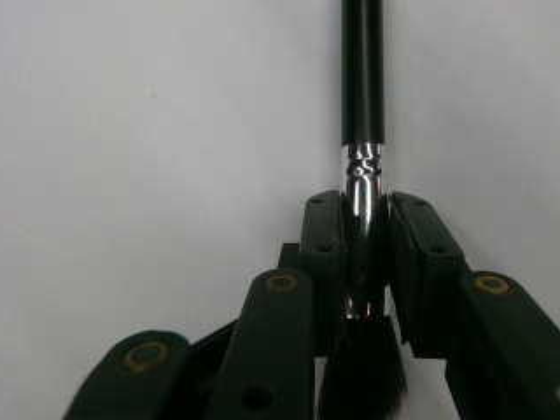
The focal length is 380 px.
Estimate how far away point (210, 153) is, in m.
0.11
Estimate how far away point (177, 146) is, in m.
0.11
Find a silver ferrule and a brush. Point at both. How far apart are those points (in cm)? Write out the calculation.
Silver ferrule: at (364, 200), depth ≈ 8.7 cm
Brush: at (364, 384), depth ≈ 8.1 cm
Difference across the image ≈ 3.9 cm
Depth difference = 8.7 − 8.1 = 0.6 cm
Distance = √(difference across the image² + depth difference²) = √(3.9² + 0.6²) = 3.9 cm
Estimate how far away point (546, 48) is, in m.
0.11
